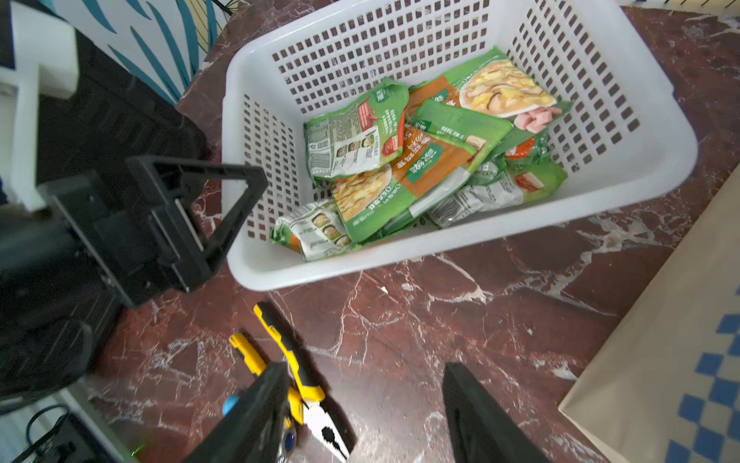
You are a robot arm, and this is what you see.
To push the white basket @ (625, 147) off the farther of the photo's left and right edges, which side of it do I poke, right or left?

right

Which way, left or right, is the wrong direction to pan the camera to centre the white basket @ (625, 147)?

left

